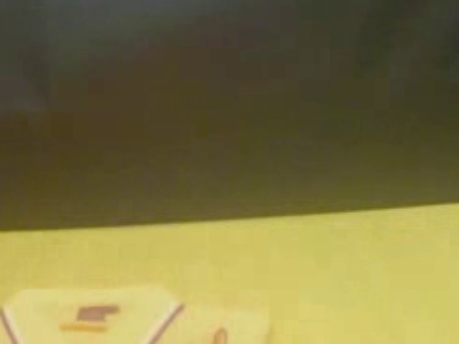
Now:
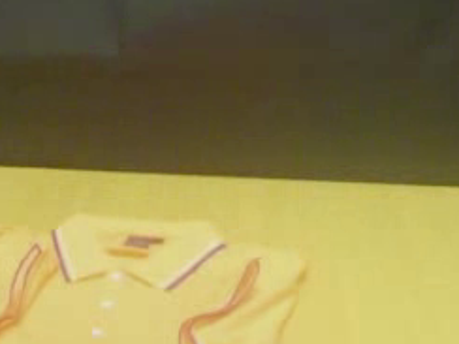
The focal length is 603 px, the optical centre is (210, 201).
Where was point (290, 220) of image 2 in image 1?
[242, 268]
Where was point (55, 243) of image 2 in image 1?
[5, 325]
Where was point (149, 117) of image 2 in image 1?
[79, 169]
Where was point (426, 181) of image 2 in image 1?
[371, 206]
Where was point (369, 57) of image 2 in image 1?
[305, 88]
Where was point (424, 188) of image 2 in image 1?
[370, 215]
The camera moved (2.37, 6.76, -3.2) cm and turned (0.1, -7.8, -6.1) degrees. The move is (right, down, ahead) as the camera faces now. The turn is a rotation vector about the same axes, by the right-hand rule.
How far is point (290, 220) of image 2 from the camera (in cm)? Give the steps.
In image 1: (242, 268)
Lens distortion: too large to triangulate
Estimated depth ≈ 67.9 cm
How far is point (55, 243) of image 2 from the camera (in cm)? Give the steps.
In image 1: (5, 325)
Lens distortion: too large to triangulate
Estimated depth ≈ 59.7 cm
